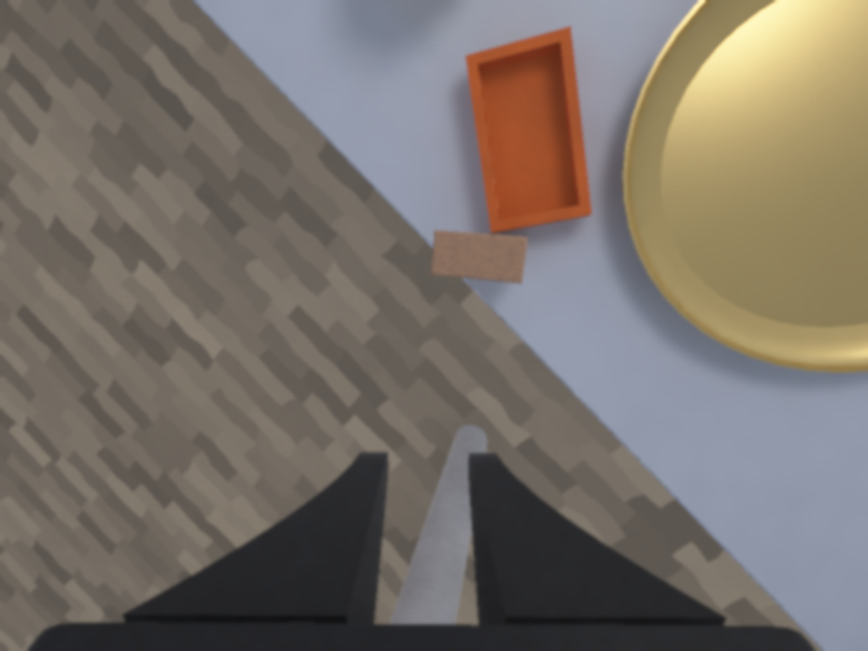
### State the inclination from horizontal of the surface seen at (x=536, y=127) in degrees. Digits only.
0

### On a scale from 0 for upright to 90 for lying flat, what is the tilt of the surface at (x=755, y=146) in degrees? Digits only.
90

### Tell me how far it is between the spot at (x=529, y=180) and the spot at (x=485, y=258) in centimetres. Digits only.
15.9

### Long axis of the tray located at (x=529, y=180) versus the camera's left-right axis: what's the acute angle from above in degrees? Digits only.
80

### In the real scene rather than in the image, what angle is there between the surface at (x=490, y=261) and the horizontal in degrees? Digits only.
0

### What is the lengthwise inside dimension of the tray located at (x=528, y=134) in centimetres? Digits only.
10.8

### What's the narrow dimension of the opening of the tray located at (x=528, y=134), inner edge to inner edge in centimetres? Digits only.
5.6

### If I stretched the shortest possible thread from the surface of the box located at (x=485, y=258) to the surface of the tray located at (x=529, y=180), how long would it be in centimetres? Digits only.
0.6

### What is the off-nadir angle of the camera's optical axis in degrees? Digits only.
15

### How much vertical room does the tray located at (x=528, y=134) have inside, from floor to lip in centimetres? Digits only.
1.6

